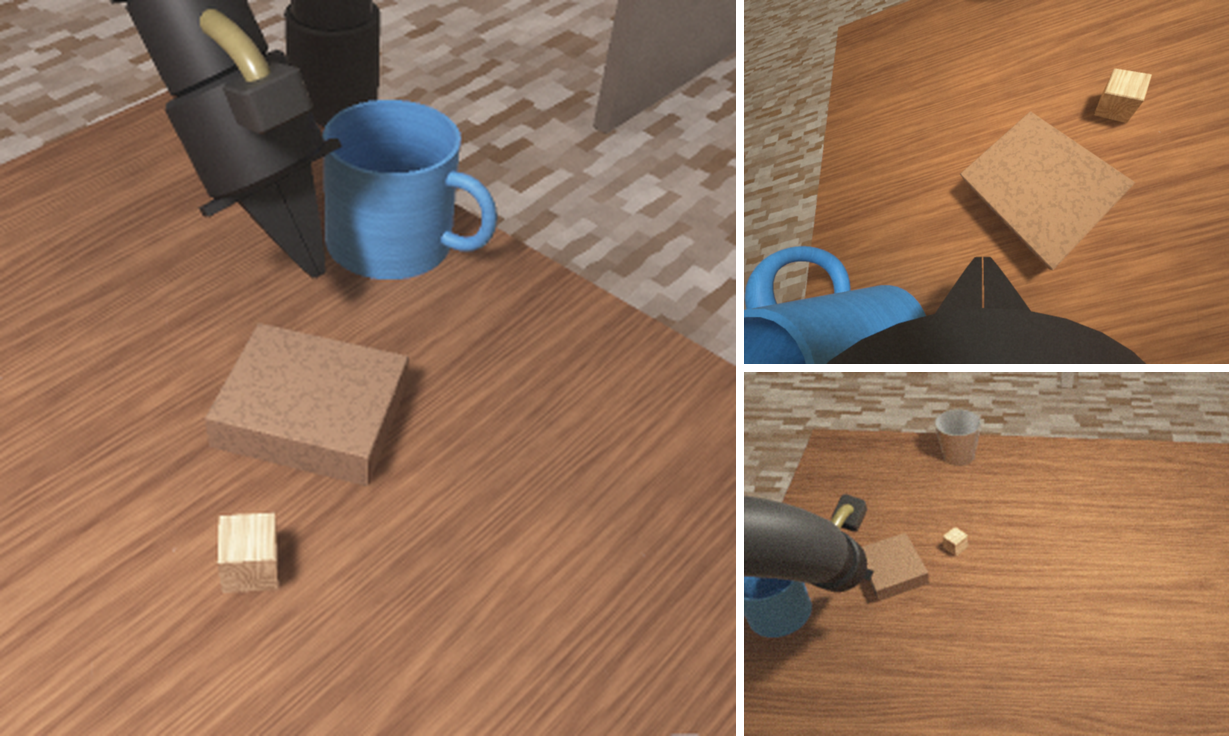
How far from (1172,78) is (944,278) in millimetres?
282

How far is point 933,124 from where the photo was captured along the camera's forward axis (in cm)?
22.0

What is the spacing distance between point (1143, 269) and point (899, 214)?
202 mm

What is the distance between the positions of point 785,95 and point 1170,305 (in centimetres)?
221.6

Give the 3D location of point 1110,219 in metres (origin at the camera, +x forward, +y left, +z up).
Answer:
(0.152, -0.098, -0.029)

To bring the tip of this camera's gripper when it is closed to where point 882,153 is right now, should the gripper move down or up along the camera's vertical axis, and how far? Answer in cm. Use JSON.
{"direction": "up", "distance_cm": 7.5}

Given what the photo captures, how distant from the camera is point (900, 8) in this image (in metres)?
0.33

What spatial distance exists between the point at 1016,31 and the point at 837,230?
0.31 m

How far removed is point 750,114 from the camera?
1440mm

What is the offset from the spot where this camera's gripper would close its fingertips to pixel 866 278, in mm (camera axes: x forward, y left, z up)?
(60, 102, -40)

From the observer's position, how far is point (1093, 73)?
8.16 inches

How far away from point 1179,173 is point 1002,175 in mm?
144

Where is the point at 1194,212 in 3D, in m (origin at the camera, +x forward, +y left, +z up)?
(0.144, -0.155, -0.022)

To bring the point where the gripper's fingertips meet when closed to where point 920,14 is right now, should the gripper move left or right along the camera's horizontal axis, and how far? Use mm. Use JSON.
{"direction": "left", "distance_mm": 102}

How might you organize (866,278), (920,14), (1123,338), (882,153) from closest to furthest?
(1123,338), (866,278), (882,153), (920,14)

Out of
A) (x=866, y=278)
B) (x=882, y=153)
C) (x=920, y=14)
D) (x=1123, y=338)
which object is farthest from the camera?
(x=920, y=14)

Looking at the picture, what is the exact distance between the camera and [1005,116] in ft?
0.68

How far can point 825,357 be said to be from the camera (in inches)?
3.03

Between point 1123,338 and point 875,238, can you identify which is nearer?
point 1123,338

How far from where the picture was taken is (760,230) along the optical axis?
3.394ft

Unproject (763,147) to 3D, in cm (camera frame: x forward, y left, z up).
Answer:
(128.0, 147.4, 22.8)

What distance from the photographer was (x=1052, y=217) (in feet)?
0.44

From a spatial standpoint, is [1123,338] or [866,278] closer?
[1123,338]

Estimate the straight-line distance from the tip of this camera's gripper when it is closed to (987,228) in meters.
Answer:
0.06

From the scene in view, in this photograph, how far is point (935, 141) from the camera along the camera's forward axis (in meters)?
0.21

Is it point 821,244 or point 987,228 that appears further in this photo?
point 821,244

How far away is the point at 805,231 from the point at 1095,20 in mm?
1364
